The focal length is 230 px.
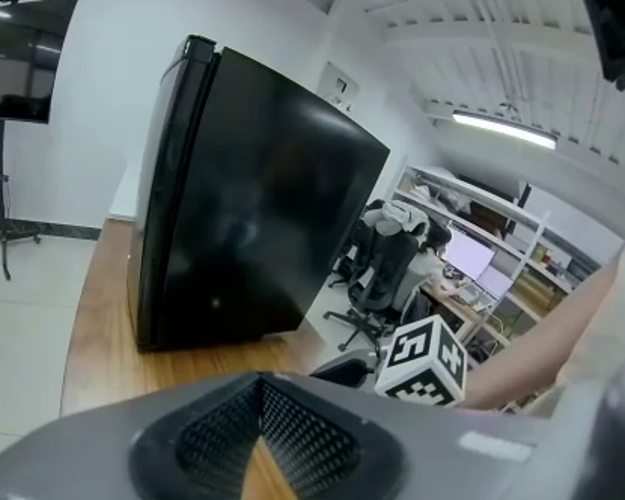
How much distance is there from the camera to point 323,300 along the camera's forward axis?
2458 mm

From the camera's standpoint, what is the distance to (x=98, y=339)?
0.898 ft

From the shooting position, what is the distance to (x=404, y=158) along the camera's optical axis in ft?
10.737

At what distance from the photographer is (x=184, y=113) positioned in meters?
0.201

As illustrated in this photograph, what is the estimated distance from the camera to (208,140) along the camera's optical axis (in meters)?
0.230

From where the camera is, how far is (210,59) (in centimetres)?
18.8

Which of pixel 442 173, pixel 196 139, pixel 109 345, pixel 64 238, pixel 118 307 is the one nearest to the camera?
pixel 196 139

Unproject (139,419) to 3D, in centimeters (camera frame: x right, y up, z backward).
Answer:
(-5.2, -5.5, -4.7)

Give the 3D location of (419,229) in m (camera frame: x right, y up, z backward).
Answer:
(0.746, 0.143, -1.596)

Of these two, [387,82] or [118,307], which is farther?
[387,82]

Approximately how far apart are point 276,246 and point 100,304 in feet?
1.303

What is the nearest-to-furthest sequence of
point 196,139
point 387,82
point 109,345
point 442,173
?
point 196,139 < point 109,345 < point 387,82 < point 442,173

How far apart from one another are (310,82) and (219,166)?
2.112 m

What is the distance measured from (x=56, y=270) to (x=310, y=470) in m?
1.951

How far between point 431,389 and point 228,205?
0.310m

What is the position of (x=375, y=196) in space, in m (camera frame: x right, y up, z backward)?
(0.899, 0.745, -3.253)

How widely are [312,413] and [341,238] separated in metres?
0.409

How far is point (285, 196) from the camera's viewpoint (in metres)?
0.335

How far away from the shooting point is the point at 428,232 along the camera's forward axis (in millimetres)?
2005

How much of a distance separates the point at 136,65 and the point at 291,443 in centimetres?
208.4

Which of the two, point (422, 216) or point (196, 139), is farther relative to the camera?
point (422, 216)

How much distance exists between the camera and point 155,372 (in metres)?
0.297

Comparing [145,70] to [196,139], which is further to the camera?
[145,70]
